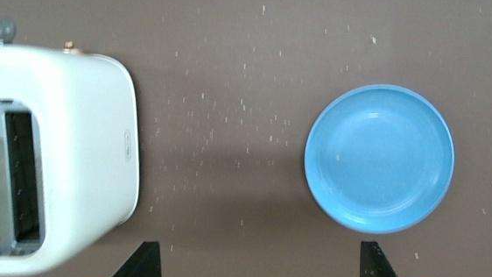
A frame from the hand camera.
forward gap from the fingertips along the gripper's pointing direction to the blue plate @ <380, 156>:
30.2 cm.
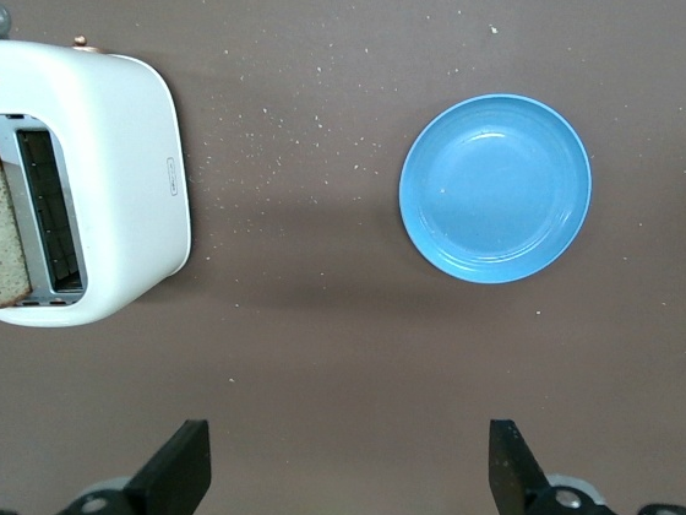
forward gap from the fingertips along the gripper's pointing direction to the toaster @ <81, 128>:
19.3 cm.
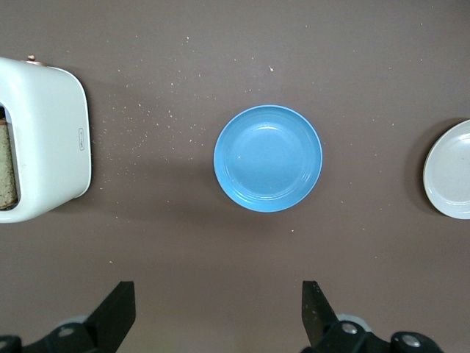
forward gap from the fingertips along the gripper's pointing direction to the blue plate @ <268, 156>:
37.9 cm.
